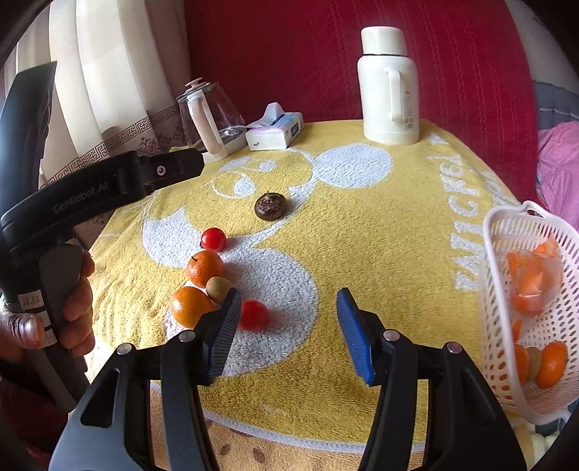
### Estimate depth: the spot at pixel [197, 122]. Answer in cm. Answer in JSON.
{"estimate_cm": 37.1}

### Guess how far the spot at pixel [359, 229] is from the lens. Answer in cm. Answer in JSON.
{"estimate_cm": 23.4}

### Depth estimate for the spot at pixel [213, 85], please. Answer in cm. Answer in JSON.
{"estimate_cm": 40.6}

